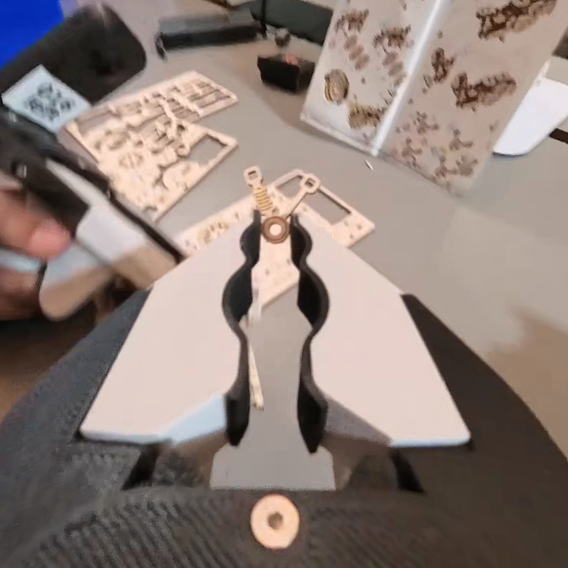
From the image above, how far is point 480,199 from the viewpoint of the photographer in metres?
0.314

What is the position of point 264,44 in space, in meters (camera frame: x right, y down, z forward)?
(-0.027, -0.332, 0.505)

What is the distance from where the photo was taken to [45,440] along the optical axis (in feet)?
0.213

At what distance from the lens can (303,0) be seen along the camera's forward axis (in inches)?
23.47

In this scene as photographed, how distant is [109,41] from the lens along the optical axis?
209 millimetres

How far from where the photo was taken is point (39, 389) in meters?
0.072

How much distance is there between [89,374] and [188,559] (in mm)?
39

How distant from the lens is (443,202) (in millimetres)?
313

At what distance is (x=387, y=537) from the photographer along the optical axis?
0.171ft

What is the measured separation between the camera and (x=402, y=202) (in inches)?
12.38

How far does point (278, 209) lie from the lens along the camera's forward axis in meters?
0.310

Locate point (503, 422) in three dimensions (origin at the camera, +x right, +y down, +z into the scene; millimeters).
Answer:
(37, 22, 69)

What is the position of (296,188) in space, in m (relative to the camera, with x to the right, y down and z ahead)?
(0.011, -0.085, 0.327)
